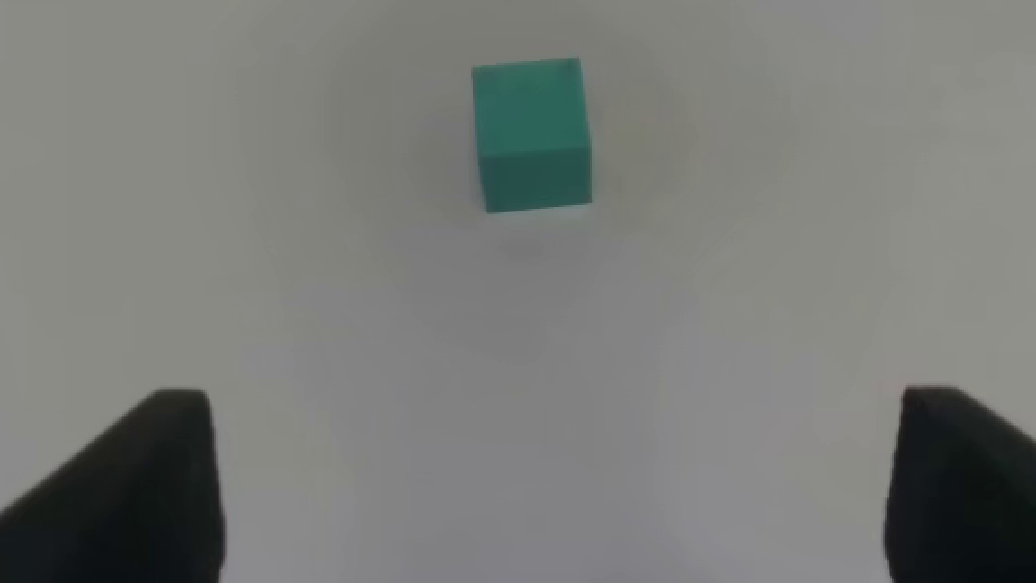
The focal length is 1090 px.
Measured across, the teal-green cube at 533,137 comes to 4.0 cm.
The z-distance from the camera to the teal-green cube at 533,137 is 38.1 cm.
